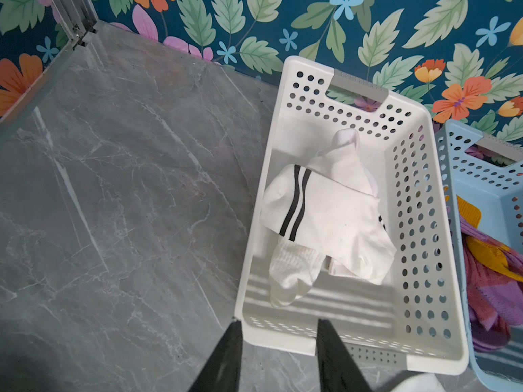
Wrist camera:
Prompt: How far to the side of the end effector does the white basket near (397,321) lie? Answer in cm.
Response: 13.6 right

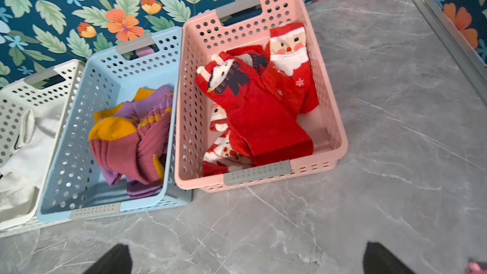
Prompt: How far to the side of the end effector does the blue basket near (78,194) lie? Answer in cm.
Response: 27.2 left

